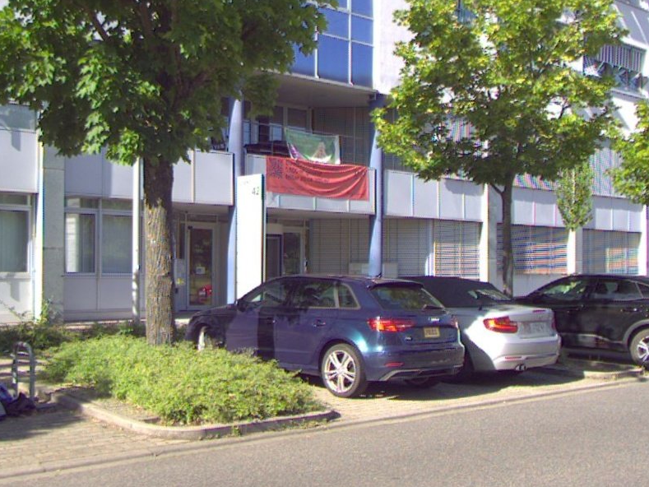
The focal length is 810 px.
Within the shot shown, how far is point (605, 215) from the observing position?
113ft

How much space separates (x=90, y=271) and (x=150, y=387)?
440 inches

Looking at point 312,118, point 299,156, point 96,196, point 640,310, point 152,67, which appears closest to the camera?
point 152,67

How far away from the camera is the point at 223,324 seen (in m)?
11.4

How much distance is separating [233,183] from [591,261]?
69.4 feet

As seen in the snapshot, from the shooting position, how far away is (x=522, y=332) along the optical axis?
11.6 metres

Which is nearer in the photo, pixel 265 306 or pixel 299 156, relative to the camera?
pixel 265 306

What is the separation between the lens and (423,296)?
33.9ft

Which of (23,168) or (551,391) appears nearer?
(551,391)

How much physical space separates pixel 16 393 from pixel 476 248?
73.4ft

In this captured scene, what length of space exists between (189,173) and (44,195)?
13.7 ft

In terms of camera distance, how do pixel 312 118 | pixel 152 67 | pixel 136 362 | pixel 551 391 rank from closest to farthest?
pixel 136 362 → pixel 152 67 → pixel 551 391 → pixel 312 118

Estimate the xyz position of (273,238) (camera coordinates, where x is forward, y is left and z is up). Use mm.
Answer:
(25435, 1651, 153)

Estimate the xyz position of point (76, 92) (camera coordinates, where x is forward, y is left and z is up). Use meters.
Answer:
(8.61, 2.72, 1.60)

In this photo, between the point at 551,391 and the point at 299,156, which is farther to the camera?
the point at 299,156

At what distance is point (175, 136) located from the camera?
29.4 feet

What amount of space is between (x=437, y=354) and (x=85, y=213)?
11126mm

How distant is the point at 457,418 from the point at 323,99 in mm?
19419

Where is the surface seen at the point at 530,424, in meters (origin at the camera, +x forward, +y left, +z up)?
(8.29, -1.95, -1.70)

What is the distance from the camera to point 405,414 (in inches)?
341

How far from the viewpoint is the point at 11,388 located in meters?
7.96

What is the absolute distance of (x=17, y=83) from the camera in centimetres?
838

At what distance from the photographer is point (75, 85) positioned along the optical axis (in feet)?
26.5
